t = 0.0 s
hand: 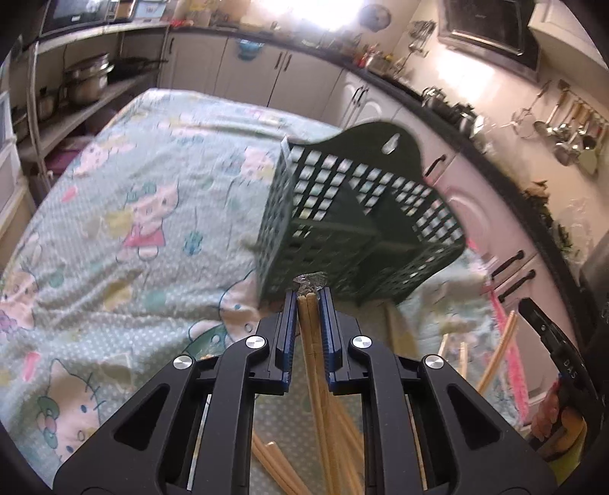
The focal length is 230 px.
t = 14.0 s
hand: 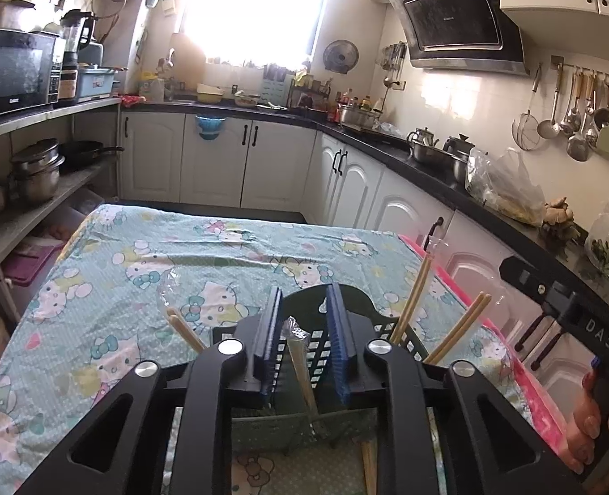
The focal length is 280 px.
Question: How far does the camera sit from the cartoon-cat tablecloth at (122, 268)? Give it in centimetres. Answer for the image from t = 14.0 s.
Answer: 37.8 cm

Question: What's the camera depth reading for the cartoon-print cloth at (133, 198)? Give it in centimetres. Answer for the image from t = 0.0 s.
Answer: 21.5 cm

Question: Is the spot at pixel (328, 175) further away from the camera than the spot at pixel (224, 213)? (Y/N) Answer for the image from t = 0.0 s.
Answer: N

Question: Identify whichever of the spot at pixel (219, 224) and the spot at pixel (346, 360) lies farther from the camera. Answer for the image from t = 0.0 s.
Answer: The spot at pixel (219, 224)

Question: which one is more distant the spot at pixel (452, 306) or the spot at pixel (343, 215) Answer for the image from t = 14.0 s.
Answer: The spot at pixel (343, 215)

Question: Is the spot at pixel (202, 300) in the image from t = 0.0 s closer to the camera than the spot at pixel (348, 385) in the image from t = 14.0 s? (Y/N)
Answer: N

